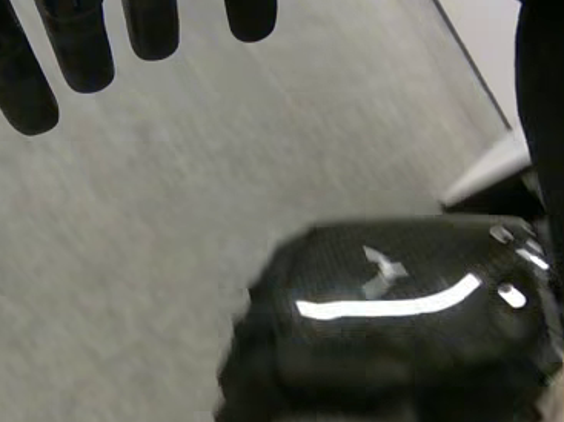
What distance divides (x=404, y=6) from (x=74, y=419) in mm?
2068

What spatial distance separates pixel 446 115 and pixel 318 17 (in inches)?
26.52

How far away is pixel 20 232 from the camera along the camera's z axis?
0.747 m

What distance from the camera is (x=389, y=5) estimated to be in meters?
2.231

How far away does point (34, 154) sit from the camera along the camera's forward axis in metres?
0.819

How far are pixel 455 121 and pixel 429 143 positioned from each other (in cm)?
34.3

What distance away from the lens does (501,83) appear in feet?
8.402

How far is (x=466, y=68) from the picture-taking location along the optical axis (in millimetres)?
2615

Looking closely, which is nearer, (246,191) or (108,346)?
(108,346)

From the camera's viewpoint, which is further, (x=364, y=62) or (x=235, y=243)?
(x=364, y=62)

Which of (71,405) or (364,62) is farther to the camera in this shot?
(364,62)

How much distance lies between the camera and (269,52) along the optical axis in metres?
1.433

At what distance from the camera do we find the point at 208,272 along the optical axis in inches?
37.66

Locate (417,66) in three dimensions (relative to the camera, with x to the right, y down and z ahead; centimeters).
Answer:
(46.7, -49.6, 215.4)

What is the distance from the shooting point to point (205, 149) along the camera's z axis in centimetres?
109.5

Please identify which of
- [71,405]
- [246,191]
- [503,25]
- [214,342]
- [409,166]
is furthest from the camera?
[503,25]

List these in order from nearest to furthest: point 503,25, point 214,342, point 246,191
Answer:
point 214,342 → point 246,191 → point 503,25

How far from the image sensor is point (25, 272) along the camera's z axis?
72.7 centimetres

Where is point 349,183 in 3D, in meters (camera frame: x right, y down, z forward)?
(0.157, -0.062, 1.429)

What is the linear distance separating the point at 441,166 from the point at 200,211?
111.8 cm

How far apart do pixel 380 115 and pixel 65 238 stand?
3.728 feet

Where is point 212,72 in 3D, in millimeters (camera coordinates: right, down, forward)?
(-138, -272, 1223)

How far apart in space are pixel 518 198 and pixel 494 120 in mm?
1042
